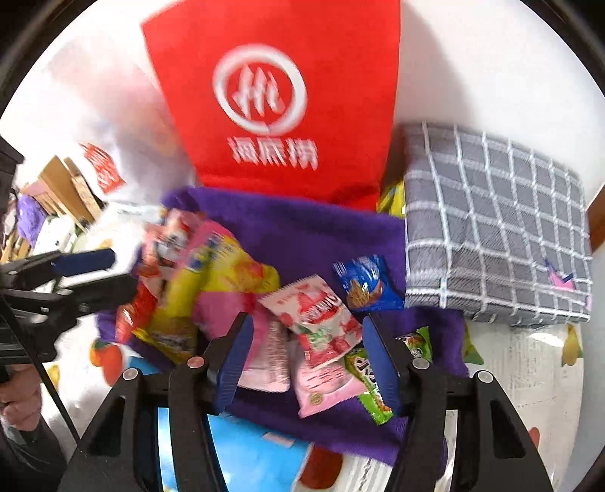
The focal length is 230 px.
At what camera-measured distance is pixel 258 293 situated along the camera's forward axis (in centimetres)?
18.1

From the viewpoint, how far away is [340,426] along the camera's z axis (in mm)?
147

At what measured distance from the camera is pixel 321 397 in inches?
5.97

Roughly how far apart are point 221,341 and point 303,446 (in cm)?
9.1

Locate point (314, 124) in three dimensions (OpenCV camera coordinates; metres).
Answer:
(0.006, -0.112, 0.174)

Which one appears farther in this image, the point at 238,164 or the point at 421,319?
the point at 238,164

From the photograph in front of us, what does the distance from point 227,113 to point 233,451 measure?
267mm

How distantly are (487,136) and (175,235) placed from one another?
39.0 centimetres

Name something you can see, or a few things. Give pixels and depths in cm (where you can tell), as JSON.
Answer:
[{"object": "grey checked cloth", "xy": [499, 227], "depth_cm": 18.2}, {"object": "blue packet", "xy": [363, 284], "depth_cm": 20.6}, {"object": "strawberry-printed packet", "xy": [318, 322], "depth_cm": 17.3}, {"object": "green packet", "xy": [371, 386]}]

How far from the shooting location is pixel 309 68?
0.132 metres

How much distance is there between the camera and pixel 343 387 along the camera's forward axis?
6.11 inches

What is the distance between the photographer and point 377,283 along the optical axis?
20.4cm

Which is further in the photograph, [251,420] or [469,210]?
[469,210]

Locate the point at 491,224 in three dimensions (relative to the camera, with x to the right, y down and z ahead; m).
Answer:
(0.190, -0.034, 0.184)

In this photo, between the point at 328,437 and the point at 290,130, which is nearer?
the point at 328,437

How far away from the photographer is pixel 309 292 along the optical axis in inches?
7.61

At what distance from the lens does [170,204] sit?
0.873 ft

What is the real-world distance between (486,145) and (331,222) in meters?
0.232
